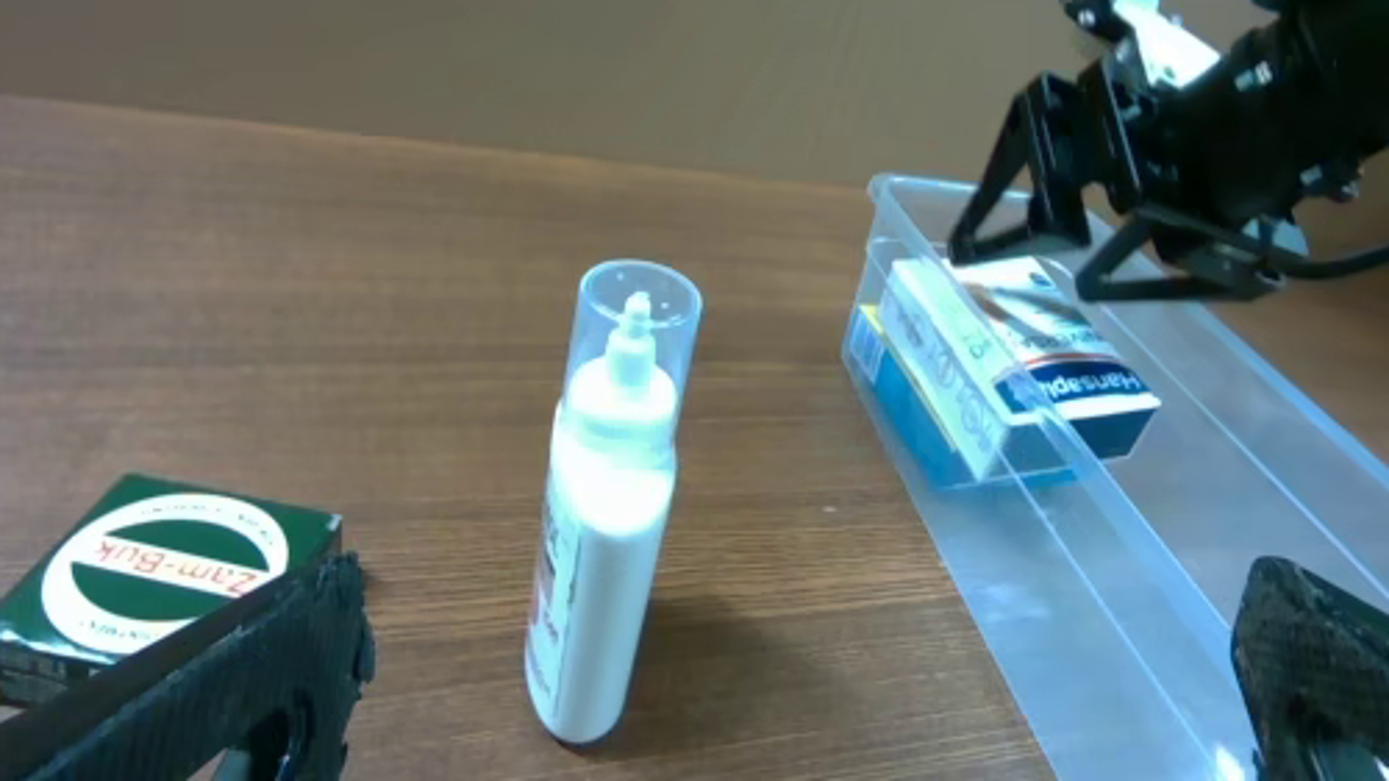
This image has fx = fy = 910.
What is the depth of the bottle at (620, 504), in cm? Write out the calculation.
Physical size ≈ 3.0 cm
Edge pixels: (546, 493), (667, 512)
Apparent size = √((667 − 546)² + (512 − 493)²) = 122 px
Distance from the camera = focal length × physical size ÷ apparent size = 910 × 3.0 ÷ 122 = 22.4 cm
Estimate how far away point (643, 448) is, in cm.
21.6
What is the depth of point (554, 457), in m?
0.22
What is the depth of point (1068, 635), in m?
0.28
